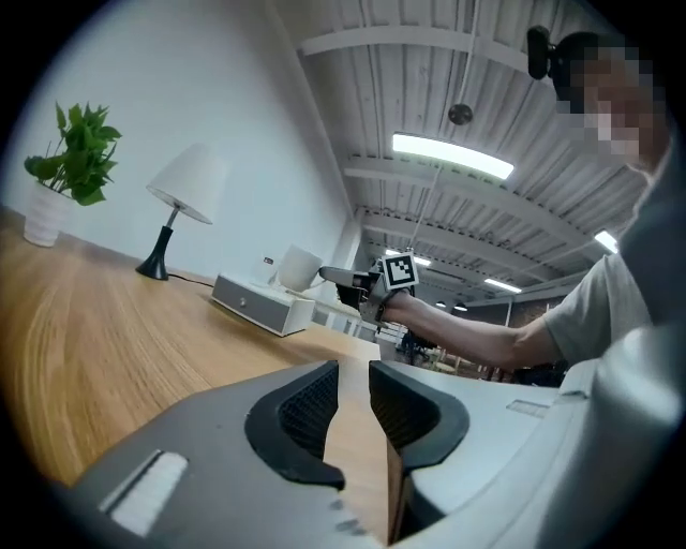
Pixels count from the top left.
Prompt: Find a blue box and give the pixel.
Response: Blue box not found

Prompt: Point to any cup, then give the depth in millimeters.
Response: (298, 266), 307 millimetres

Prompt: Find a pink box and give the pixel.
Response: No pink box in view

